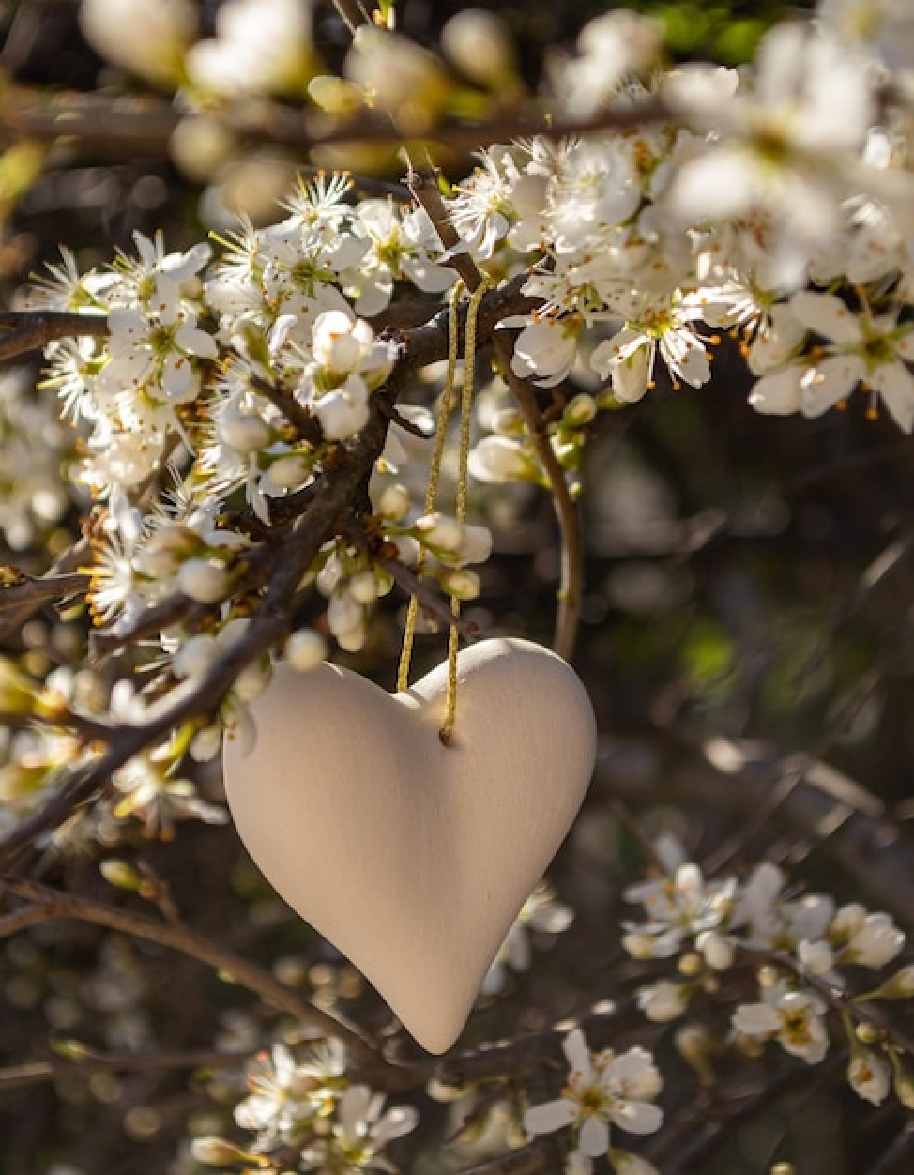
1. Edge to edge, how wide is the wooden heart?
About 46 mm
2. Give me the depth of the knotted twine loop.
About 290 mm
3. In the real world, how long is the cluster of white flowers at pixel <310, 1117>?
About 37 mm
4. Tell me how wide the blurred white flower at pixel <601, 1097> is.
About 19 mm
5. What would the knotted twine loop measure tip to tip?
About 60 mm
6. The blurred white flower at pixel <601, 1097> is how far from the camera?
About 346 mm
